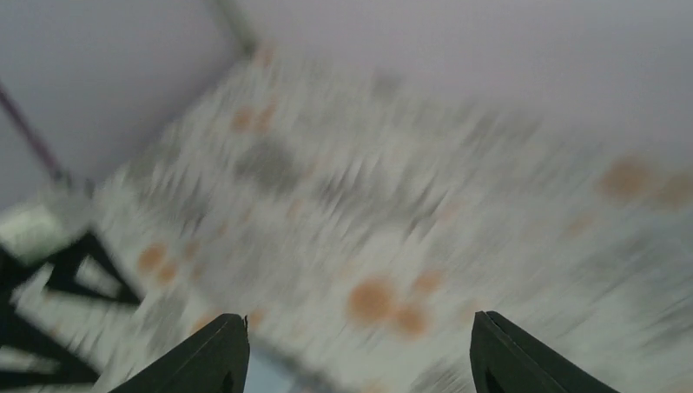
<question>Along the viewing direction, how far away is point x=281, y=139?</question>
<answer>20.1 inches</answer>
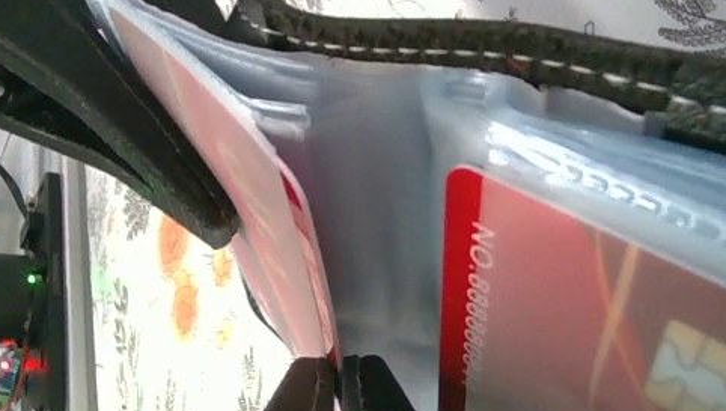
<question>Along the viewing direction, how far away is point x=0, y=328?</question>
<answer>17.0 inches</answer>
